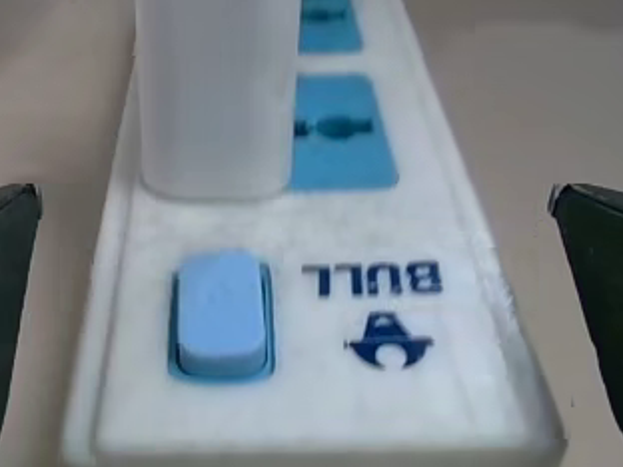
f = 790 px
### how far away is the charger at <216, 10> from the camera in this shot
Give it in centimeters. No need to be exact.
Around 11 centimeters.

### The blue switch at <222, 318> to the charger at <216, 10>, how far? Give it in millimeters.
I get 42 millimeters.

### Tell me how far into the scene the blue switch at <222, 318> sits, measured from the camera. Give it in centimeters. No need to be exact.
11 centimeters from the camera.

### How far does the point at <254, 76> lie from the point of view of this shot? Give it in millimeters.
Roughly 114 millimeters.

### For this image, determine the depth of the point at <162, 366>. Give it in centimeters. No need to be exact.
Its depth is about 11 centimeters.

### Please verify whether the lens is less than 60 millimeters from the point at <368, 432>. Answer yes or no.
No.

